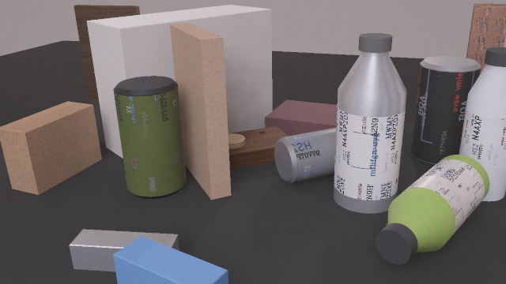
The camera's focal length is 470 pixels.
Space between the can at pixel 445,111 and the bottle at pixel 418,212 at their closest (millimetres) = 75
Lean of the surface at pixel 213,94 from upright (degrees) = 0
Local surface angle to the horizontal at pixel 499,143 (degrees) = 90
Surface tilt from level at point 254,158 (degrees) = 90
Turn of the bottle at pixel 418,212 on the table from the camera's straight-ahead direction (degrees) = 42
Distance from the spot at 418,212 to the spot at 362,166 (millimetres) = 85
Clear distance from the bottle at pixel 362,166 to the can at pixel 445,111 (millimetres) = 86
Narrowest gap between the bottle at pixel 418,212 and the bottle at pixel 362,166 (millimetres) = 20
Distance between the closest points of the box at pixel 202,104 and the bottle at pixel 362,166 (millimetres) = 110
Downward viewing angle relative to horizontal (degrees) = 22
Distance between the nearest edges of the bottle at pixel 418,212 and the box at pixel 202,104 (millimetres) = 169
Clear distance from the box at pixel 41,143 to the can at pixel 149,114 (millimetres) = 79
